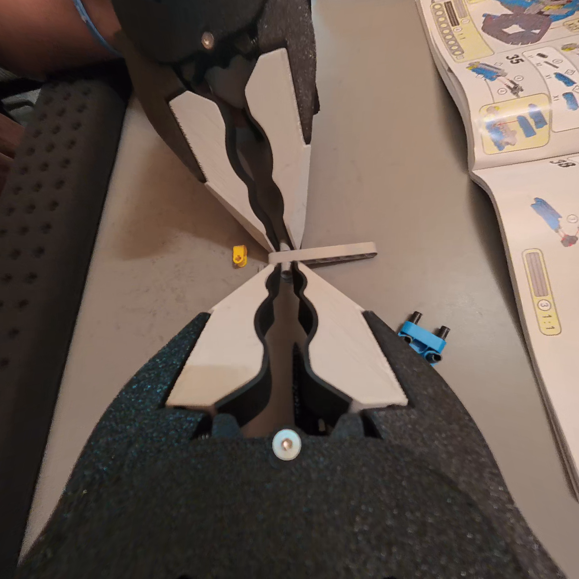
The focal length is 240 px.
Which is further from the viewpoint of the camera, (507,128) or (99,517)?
(507,128)

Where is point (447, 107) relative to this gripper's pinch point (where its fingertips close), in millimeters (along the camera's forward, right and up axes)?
(30, 119, 121)

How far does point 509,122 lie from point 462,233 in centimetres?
7.7

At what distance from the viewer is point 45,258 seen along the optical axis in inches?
7.51

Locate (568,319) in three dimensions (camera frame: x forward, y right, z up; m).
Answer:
(0.128, 0.147, -0.016)

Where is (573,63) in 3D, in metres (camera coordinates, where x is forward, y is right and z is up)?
(0.153, 0.179, 0.143)

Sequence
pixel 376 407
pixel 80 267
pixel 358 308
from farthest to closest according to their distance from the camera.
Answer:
pixel 80 267, pixel 358 308, pixel 376 407

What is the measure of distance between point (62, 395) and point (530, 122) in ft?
1.205

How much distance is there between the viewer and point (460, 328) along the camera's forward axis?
141mm

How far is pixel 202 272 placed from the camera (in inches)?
7.25

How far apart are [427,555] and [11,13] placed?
0.421 m

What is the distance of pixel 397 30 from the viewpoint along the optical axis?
211 mm

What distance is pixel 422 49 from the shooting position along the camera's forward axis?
0.201 m

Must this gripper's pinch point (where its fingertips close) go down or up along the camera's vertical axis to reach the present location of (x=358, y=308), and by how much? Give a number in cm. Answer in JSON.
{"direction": "down", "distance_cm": 2.3}

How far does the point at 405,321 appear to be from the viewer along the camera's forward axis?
143 millimetres

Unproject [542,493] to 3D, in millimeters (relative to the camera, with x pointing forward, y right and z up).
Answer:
(116, 120, -97)

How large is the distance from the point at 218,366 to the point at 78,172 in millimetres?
246

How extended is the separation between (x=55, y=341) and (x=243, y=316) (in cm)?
18.2

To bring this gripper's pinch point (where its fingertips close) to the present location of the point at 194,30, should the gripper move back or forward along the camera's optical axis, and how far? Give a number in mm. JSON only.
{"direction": "back", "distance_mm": 44}

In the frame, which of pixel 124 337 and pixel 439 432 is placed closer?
pixel 439 432

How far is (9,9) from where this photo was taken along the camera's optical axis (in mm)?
208

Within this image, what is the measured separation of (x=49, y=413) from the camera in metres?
0.173

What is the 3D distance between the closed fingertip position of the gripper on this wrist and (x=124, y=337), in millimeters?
136

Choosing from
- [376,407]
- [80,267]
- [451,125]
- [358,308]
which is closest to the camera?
[376,407]

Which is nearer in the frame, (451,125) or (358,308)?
(358,308)

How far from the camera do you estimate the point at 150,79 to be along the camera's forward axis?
0.122 metres

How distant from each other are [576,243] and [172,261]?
0.256 meters
